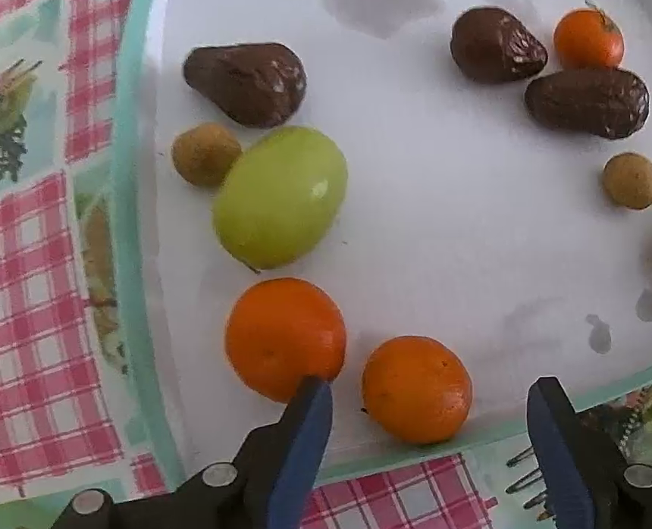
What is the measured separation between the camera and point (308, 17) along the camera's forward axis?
19.6 cm

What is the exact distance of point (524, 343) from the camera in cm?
16.3

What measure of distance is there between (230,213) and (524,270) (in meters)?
0.112

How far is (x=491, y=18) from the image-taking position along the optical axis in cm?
16.5

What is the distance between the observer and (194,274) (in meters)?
0.169

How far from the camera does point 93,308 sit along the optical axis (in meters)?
0.170

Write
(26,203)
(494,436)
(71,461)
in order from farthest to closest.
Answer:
(26,203) > (71,461) > (494,436)

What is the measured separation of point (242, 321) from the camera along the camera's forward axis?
0.138 metres

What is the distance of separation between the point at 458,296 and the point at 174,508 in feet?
0.419

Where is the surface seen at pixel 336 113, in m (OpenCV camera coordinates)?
(0.003, -0.062, 0.184)

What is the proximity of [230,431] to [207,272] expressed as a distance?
2.26 inches

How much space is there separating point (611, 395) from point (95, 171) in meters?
0.220

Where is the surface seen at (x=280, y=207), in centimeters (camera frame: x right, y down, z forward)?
(-1.4, -1.7, 14.0)

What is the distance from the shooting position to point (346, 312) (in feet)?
0.545

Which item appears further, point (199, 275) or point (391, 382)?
point (199, 275)

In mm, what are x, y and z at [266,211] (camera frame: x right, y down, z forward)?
(-18, -16, 139)

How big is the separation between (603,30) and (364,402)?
18.9 centimetres

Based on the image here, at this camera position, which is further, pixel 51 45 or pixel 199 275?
pixel 51 45

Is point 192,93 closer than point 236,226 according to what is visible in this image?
No

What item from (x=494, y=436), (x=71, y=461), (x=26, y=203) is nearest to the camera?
(x=494, y=436)

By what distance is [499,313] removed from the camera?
166 mm

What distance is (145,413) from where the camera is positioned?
0.133 meters

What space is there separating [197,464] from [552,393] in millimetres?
122
